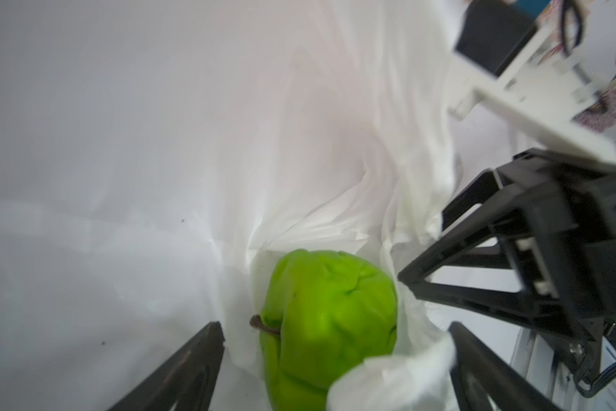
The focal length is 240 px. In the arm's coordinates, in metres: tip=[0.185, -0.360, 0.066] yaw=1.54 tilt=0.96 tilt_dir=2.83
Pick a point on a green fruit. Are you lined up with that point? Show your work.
Green fruit: at (320, 350)
Going straight down, the gripper lands at: (332, 339)
Offset right in the picture ≈ -0.005 m
Offset up in the picture ≈ -0.003 m
Picture right, in the arm's axes = (cos(yaw), sin(yaw)) = (cos(1.54), sin(1.54)) = (0.031, 1.000)
Picture up, in the arm's axes = (-sin(yaw), cos(yaw)) = (-1.000, 0.031)
Move = offset right * picture right + offset up * picture up = -0.005 * (0.031, 1.000) + (-0.003) * (-1.000, 0.031) = (0.003, -0.005) m
Goal = tip + move = (0.185, -0.360) + (0.003, -0.005) = (0.188, -0.365) m
Length of the move = sqrt(0.003^2 + (-0.005)^2) = 0.006 m
Lined up (within 0.02 m)? 0.006 < 0.02, so yes
